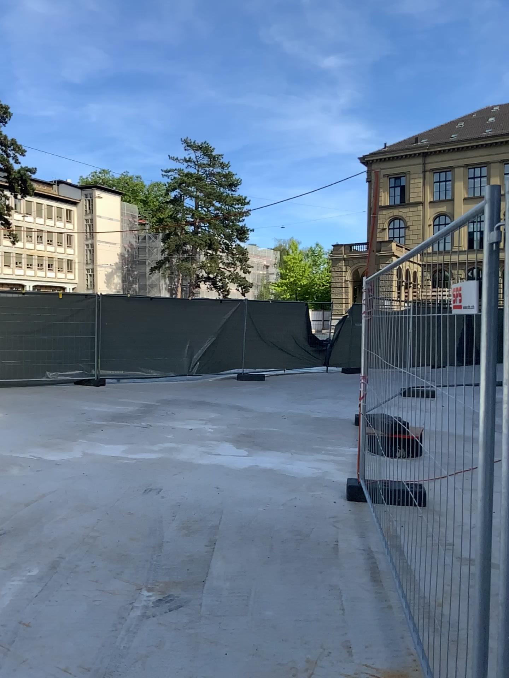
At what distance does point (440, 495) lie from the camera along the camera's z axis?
321 centimetres

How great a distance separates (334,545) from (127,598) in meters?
1.49

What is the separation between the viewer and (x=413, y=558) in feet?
12.1

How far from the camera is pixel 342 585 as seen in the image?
133 inches

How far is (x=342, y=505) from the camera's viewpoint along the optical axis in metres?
4.80

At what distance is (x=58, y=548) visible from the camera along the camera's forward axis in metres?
3.82

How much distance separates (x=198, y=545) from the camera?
392 centimetres

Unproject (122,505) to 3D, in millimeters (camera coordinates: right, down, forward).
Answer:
(-1076, 1427, 4605)

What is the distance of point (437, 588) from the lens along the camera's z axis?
10.6 ft

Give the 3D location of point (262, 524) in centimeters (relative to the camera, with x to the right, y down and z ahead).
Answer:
(7, 150, 436)

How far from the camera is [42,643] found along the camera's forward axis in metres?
2.74

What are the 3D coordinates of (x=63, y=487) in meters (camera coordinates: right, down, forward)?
(-1.67, 1.38, 4.97)

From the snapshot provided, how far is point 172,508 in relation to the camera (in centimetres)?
461

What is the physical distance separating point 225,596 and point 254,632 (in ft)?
1.30
